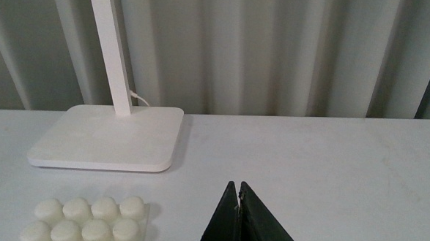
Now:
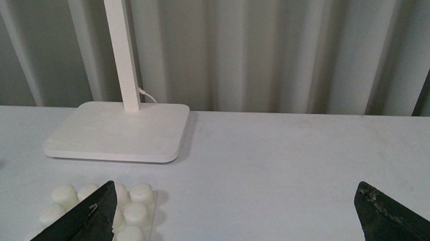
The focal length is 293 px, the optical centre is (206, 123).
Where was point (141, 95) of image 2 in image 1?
[132, 98]
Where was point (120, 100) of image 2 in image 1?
[111, 103]
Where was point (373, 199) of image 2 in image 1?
on the gripper
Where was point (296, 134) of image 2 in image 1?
[295, 139]
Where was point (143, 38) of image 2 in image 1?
[134, 38]
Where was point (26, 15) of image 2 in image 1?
[10, 14]
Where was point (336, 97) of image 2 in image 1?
[336, 99]
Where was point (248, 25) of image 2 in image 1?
[245, 25]
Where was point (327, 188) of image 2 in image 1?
[330, 199]
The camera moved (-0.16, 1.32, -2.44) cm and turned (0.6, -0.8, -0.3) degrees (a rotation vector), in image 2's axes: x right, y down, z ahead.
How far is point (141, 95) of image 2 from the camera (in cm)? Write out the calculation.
Match in image 1: (132, 98)
Lens distortion: small
Corrected for the turn = (132, 98) rotated by (-0.6, 0.8, 0.3) degrees = (137, 101)
Parallax in y = 101 − 95 = 6 px, too small to triangulate
Depth ≈ 58.6 cm
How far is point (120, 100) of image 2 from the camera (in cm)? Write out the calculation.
Match in image 1: (111, 103)
Lens distortion: small
Corrected for the turn = (111, 103) rotated by (-0.6, 0.8, 0.3) degrees = (116, 106)
Parallax in y = 106 − 100 = 6 px, too small to triangulate
Depth ≈ 65.3 cm
